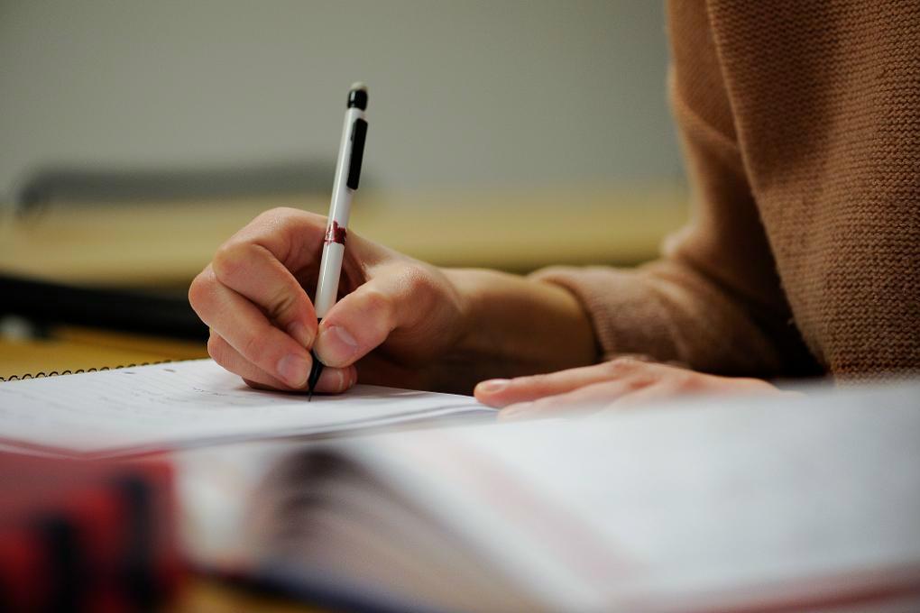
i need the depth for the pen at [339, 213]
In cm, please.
51.1 centimetres
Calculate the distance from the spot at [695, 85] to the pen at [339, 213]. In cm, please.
25.3 centimetres
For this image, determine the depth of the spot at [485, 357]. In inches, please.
23.4 inches
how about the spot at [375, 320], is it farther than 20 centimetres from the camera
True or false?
True
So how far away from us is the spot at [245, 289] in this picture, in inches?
19.3 inches
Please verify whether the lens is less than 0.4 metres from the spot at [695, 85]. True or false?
False
